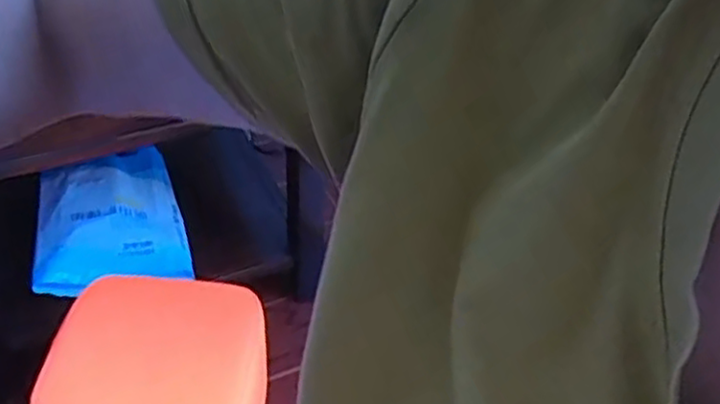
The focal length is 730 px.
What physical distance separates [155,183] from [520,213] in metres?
1.098

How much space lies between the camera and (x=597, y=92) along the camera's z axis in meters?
0.201

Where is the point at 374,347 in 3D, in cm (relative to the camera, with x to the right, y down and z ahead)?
(0.5, 5.1, 25.7)

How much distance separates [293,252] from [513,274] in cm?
105.5

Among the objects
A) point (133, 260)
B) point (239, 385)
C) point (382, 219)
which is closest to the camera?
point (382, 219)

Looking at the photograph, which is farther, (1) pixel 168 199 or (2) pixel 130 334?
(1) pixel 168 199

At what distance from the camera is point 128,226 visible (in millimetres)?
1192

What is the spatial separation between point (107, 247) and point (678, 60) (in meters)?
1.095

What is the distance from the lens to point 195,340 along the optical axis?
3.273ft

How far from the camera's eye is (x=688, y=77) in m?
0.184

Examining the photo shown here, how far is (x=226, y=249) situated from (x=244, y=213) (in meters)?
0.067

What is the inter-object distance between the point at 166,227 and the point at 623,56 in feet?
3.568

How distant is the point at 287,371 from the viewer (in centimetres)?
119.5

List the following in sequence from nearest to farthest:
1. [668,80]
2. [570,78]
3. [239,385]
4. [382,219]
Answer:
1. [668,80]
2. [570,78]
3. [382,219]
4. [239,385]

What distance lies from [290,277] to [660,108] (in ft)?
3.670

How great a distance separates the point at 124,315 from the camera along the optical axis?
99.8 centimetres

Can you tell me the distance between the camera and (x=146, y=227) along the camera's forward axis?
1199mm

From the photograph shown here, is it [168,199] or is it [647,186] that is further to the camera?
[168,199]

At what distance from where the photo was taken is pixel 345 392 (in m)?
0.261

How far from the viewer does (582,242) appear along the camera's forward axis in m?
0.203

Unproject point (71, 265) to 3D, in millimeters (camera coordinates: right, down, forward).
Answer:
(-443, 98, 1126)

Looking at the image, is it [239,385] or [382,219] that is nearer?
[382,219]

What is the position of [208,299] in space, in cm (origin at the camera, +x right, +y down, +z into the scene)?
(-21.6, 13.9, 104.5)
